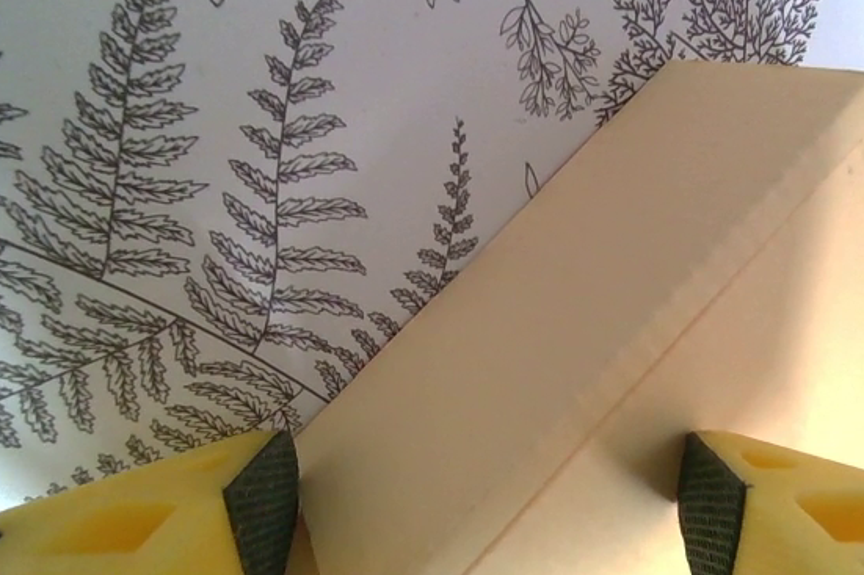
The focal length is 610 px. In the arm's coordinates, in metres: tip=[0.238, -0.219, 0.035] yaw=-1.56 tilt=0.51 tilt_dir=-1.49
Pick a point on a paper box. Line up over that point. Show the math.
Paper box: at (707, 273)
Where the gripper would land: (482, 457)
Gap right in the image ~ 0.025 m
Gap up in the image ~ 0.033 m
Image right, in the arm's axes = (cos(yaw), sin(yaw)) = (cos(-1.56), sin(-1.56)) = (0.011, -1.000)
Image up, in the arm's axes = (-sin(yaw), cos(yaw)) = (1.000, 0.011)
Move = gap right * image right + gap up * image up = 0.025 * (0.011, -1.000) + 0.033 * (1.000, 0.011) = (0.033, -0.025) m
Goal = tip + move = (0.238, -0.219) + (0.033, -0.025) = (0.271, -0.244) m
Length of the move = sqrt(0.033**2 + (-0.025)**2) = 0.041 m
Lined up before moving (within 0.02 m)? 0.041 >= 0.02, so no
